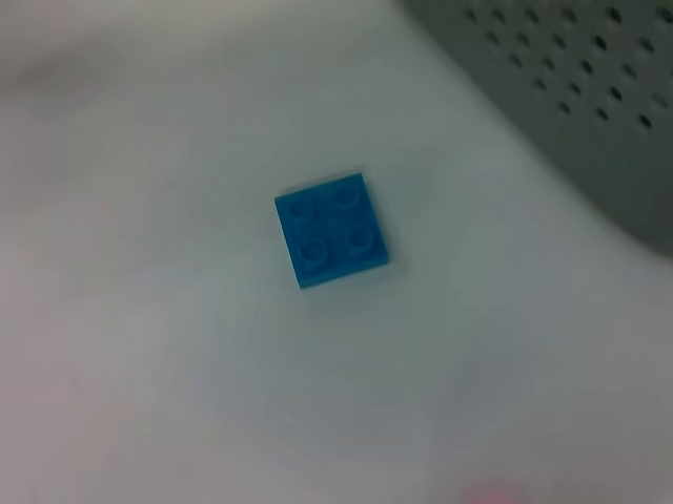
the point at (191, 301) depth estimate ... 8.5 inches
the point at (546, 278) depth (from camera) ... 8.4 inches
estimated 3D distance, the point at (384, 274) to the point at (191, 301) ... 2.6 inches
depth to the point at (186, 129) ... 9.3 inches
